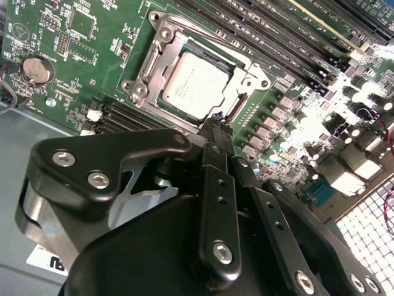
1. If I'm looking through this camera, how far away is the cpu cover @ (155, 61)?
around 180 millimeters
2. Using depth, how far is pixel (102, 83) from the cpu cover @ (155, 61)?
around 50 millimeters
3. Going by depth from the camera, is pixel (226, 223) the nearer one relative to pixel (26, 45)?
yes
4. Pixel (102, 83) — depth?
around 197 millimeters
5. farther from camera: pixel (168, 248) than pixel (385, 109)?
no
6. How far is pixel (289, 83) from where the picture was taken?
around 189 millimeters
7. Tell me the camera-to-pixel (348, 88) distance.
around 189 millimeters
